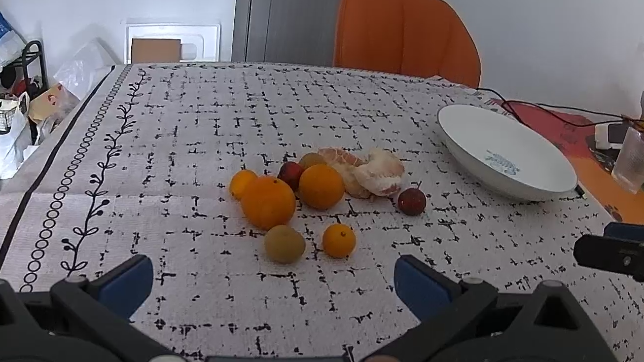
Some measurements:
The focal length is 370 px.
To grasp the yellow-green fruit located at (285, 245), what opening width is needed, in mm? About 28mm
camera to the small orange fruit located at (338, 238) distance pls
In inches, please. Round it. About 10in
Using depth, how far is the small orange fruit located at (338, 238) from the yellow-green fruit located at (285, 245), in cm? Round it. About 4cm
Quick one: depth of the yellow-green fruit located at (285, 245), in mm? About 247mm
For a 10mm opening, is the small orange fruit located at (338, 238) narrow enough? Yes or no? No
